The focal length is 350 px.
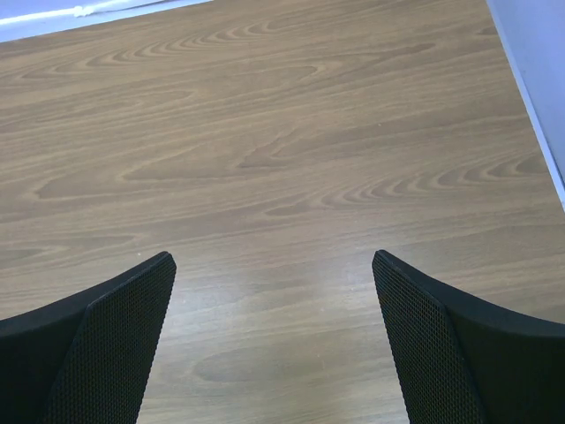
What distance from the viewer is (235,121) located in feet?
1.309

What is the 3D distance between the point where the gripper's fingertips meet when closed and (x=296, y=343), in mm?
202

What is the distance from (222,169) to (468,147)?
260mm

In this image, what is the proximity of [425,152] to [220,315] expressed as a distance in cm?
26.6

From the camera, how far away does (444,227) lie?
338mm

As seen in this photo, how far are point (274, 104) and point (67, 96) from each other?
0.268 m

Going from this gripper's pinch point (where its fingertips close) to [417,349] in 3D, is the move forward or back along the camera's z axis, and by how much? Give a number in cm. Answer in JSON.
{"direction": "back", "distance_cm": 4.6}

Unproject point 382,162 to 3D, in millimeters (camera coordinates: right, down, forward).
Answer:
(103, -54, 365)

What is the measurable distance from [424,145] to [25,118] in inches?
18.97

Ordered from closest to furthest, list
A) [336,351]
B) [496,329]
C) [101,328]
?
[496,329] → [101,328] → [336,351]

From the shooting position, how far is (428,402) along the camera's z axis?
0.095 metres

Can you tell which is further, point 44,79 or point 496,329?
point 44,79

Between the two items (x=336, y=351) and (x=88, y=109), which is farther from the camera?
(x=88, y=109)

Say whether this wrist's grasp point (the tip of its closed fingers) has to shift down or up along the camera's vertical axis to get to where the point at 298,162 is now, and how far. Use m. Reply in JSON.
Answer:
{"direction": "up", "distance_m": 0.075}

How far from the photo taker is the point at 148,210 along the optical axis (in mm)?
379

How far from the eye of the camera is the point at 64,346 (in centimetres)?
7.8

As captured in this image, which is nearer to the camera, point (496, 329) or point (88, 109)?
point (496, 329)

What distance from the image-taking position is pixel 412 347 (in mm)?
107

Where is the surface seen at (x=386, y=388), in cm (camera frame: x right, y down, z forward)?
(8.9, 15.2, 30.3)

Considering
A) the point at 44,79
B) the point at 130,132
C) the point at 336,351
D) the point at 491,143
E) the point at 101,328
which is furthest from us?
the point at 44,79

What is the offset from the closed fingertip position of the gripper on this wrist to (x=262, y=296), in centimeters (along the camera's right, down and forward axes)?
(-1.6, 6.0, 19.0)

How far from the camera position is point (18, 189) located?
0.406m

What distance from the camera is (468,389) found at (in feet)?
0.242

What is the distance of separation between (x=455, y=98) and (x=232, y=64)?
260 millimetres

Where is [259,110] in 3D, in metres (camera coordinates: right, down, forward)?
(-0.028, -0.119, 0.400)

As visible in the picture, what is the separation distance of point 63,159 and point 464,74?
473 mm

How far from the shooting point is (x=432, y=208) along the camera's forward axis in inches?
13.58
